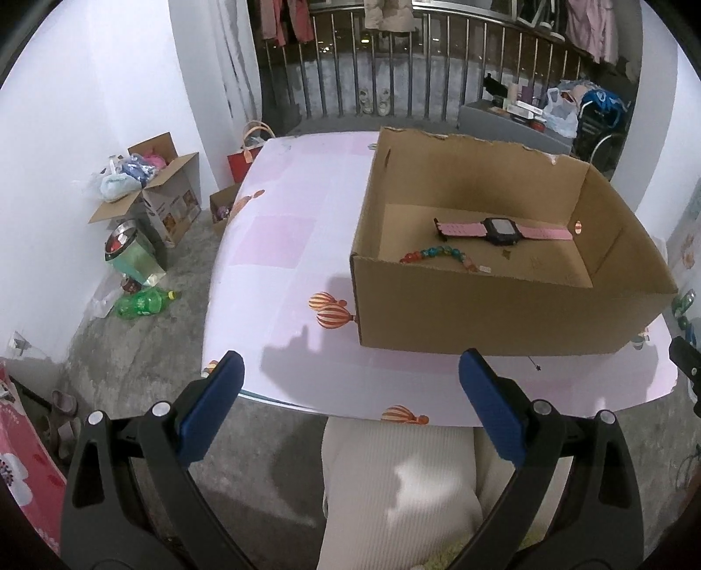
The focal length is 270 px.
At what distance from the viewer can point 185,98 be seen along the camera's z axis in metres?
0.766

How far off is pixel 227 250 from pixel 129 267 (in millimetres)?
874

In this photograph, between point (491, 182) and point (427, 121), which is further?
point (427, 121)

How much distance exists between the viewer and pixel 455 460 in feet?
0.573

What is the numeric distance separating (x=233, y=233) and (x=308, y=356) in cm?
22.6

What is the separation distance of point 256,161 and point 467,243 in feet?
1.485

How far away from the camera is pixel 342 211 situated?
362 mm

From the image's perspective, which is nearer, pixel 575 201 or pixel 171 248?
pixel 575 201

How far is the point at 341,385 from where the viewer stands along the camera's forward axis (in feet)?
0.705

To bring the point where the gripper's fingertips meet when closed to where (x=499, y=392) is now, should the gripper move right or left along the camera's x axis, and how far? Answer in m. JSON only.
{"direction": "right", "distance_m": 0.049}

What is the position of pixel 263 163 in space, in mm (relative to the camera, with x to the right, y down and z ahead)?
(-183, -238, 496)

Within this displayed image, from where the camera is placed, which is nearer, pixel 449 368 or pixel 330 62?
pixel 449 368

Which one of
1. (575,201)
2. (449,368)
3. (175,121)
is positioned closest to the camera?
(449,368)

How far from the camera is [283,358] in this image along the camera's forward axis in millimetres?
233

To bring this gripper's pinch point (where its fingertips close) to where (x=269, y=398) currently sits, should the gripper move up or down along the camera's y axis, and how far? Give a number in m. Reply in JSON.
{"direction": "down", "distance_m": 0.069}

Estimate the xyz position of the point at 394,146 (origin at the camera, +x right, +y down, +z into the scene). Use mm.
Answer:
(52, -162, 296)

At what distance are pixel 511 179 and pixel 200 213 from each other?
1.413 metres

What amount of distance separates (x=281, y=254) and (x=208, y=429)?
0.263 meters

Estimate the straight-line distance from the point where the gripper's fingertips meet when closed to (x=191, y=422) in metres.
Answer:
0.085

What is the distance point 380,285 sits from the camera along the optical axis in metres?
0.164

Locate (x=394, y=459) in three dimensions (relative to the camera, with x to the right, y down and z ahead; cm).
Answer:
(3.5, 14.7, 18.3)

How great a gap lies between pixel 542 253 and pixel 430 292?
0.796ft

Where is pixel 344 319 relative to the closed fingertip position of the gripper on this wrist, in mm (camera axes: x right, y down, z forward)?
(-7, 3, 124)

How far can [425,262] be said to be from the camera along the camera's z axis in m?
0.289

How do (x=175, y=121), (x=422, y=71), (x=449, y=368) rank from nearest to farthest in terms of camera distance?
(x=449, y=368) → (x=175, y=121) → (x=422, y=71)

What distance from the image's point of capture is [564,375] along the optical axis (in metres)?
0.191

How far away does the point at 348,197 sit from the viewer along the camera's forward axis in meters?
0.382
